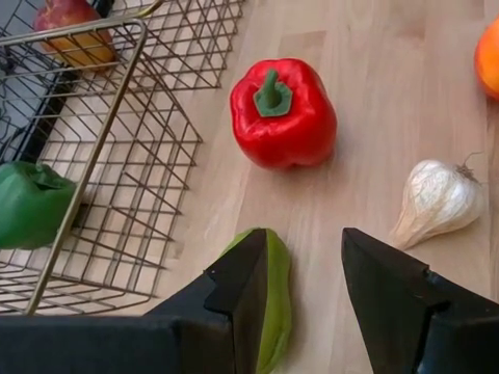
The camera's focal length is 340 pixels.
In a photo editor, should I drag the red pepper near <283, 112> left or right to bring it horizontally closer to the garlic bulb near <439, 199>?
Options: left | right
=> right
Putting the garlic bulb near <439, 199> and the red pepper near <283, 112> in a lunchbox without changing their sideways order in the image, on which side does the red pepper near <283, 112> end up: right or left?
Options: left | right
=> left
A caption banner slides in from one edge of the photo. From which edge, bottom or top, must it come to cover the red pepper near <283, 112> before the garlic bulb near <439, 199>?
Options: bottom | top
=> top
